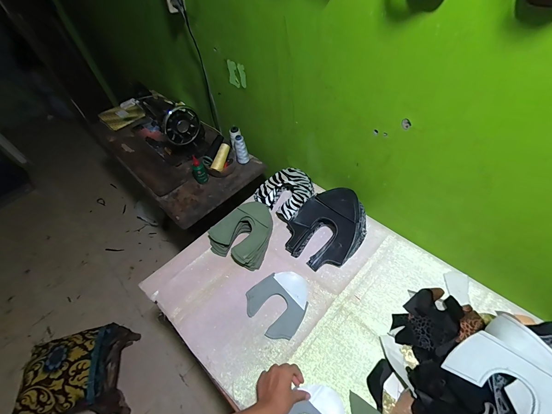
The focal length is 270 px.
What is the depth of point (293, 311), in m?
0.671
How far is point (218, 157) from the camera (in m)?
0.965
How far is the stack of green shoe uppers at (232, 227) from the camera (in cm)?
79.2
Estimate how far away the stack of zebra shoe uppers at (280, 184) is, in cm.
86.4
